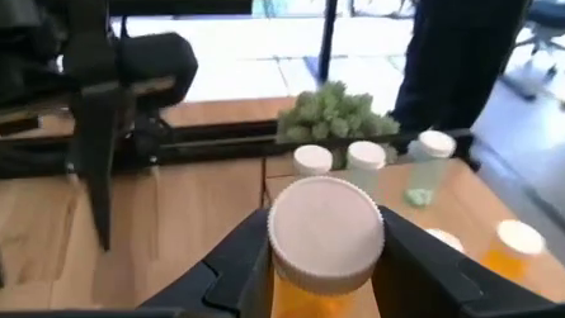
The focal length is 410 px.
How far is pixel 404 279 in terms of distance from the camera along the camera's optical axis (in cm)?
7.8

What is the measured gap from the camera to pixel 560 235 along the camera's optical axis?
176.4 centimetres

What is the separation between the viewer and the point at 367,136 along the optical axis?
1.626ft

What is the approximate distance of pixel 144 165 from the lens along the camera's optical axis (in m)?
0.575

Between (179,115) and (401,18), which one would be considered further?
(401,18)

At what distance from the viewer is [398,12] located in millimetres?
3819

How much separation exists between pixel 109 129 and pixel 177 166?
0.382m

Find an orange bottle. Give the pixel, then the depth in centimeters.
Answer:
(318, 293), 9.0 centimeters

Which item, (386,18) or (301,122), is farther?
(386,18)

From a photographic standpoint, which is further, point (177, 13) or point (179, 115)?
point (177, 13)

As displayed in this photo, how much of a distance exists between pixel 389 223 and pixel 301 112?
423 millimetres

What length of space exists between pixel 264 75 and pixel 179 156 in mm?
2250

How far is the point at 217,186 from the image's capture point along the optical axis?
567 mm

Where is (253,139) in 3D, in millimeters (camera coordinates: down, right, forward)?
(-30, -45, 642)

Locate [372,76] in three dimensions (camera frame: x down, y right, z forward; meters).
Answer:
(-0.571, 0.624, 2.831)

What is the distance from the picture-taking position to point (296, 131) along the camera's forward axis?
1.679 ft

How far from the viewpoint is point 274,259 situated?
90 mm

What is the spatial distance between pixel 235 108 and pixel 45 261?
391 mm
